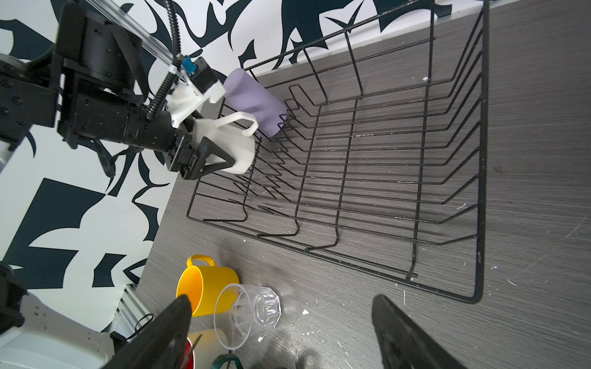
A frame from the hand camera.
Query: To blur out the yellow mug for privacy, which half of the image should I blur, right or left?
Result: left
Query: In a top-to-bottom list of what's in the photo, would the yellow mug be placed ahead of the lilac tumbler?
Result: no
